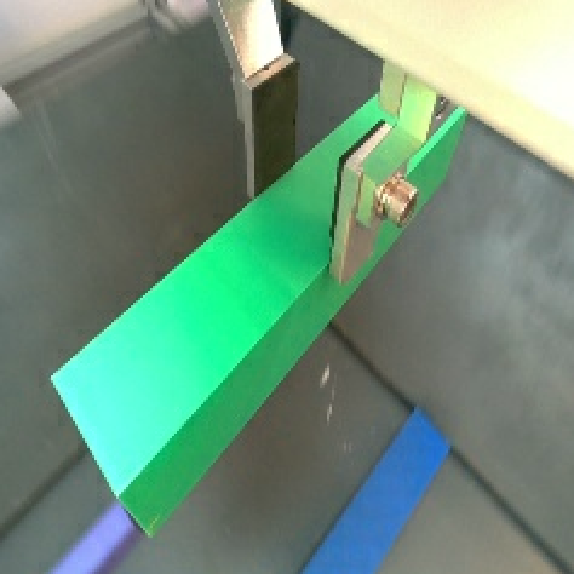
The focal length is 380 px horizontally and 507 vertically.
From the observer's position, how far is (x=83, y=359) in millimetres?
133

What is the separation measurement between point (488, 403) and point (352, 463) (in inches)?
5.12

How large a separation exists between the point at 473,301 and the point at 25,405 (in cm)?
39.5

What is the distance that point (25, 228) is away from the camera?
12.00 inches

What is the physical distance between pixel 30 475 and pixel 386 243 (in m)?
0.318

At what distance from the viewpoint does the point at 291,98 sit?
0.164 meters

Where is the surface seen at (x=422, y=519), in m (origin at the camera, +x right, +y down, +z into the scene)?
(0.120, 0.154, 0.331)

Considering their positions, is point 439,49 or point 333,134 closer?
point 439,49

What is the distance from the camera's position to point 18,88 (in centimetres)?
64.5

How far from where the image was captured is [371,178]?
0.396 ft

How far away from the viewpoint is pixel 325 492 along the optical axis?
337 mm

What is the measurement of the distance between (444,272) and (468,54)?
1.063 feet

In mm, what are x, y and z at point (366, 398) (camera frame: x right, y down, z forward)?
(80, 84, 381)

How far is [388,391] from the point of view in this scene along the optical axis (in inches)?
15.20

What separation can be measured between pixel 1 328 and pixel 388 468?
12.79 inches

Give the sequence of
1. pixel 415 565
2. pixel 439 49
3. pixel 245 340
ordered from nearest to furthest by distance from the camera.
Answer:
pixel 439 49 < pixel 245 340 < pixel 415 565

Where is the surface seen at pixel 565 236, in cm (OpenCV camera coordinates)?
(22.9, -3.1, 31.1)

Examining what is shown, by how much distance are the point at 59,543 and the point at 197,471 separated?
0.244m

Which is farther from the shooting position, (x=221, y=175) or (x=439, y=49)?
(x=221, y=175)

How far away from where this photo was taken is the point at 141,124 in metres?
0.355

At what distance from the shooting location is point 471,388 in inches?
13.78

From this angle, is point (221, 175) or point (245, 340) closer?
point (245, 340)

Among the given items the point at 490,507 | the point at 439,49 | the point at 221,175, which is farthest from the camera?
the point at 221,175
